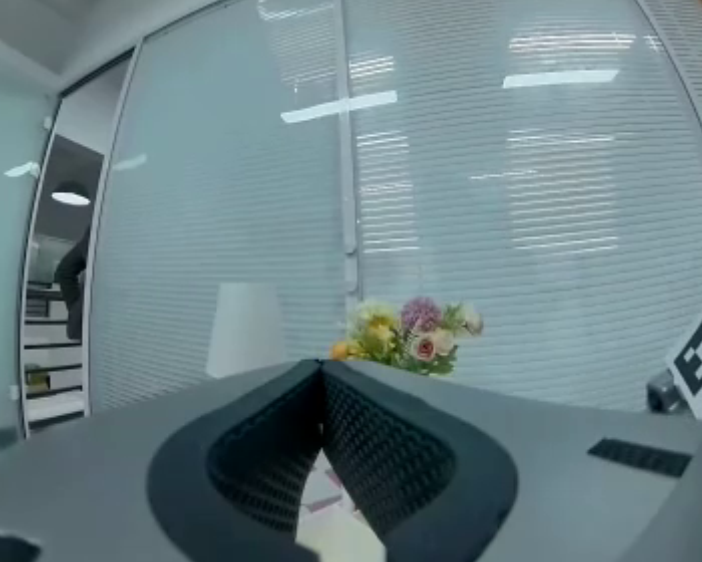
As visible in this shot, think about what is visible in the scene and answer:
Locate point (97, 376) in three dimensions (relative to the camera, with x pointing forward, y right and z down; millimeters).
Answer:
(994, -998, 436)

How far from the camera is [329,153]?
80.8cm

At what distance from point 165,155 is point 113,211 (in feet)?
1.141

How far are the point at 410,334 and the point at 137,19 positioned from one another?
216.5cm

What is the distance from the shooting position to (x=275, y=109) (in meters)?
0.856

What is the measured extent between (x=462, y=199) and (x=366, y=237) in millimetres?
262

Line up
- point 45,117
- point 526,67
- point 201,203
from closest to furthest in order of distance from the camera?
point 526,67 → point 201,203 → point 45,117

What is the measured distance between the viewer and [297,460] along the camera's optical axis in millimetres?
99

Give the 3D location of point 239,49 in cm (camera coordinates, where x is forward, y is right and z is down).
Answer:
(91.0, -42.4, -89.4)

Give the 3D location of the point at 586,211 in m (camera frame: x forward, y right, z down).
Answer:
(0.657, 0.591, -0.145)

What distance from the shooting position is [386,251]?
765mm

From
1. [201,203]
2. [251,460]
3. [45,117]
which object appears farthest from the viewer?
[45,117]

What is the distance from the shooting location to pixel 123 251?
98.4 centimetres

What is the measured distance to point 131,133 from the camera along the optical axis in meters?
1.020

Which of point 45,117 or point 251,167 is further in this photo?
point 45,117

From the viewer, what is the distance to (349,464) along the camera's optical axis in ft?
0.325

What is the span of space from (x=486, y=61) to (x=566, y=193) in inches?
17.48

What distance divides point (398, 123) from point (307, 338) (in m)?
0.636

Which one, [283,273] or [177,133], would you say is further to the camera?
[177,133]

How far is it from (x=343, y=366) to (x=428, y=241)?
0.674m

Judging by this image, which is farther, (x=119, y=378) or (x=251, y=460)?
(x=119, y=378)

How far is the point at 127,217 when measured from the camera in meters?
0.990

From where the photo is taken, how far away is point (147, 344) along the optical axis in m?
0.933
